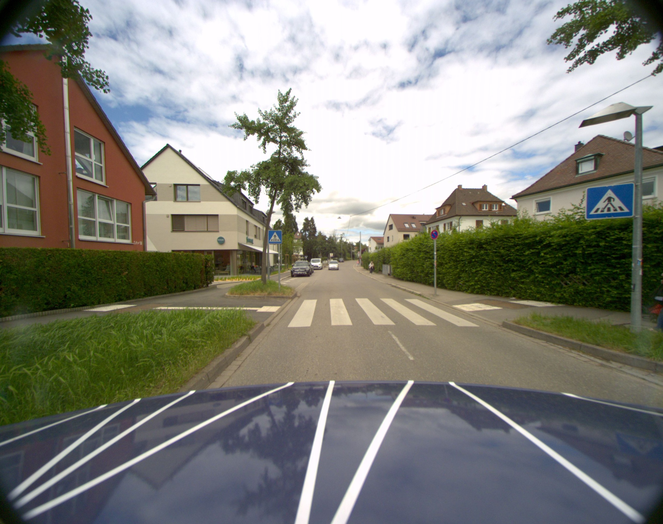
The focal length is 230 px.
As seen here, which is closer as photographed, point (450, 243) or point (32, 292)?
point (32, 292)

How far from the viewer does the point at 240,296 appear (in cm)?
963

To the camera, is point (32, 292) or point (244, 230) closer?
point (32, 292)

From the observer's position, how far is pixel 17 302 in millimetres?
5923

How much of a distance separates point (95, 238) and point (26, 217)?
8.02 feet

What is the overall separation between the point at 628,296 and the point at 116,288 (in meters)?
14.9

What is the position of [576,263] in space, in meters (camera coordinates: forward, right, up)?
(6.81, 7.14, 0.04)

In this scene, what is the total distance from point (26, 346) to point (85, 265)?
4.49 metres

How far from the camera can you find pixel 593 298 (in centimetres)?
663

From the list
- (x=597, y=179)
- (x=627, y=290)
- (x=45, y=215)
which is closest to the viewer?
(x=627, y=290)

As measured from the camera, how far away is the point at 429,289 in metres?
12.4

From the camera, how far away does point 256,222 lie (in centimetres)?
3137

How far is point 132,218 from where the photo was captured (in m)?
13.0

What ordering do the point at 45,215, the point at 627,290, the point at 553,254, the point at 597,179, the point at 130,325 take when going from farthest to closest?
the point at 597,179
the point at 45,215
the point at 553,254
the point at 627,290
the point at 130,325

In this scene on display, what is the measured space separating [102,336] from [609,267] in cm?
1182

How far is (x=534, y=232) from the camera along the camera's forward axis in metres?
7.64

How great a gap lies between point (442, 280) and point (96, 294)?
45.5 ft

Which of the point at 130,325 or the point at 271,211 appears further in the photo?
the point at 271,211

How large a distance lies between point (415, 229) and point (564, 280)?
49.4 m

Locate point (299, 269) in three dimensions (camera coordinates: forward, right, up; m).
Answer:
(22.81, -3.29, -0.48)

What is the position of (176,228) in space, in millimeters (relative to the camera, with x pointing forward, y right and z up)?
(22920, -15407, 3516)

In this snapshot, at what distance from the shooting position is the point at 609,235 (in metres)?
6.22

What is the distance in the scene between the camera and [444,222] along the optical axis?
3667 cm
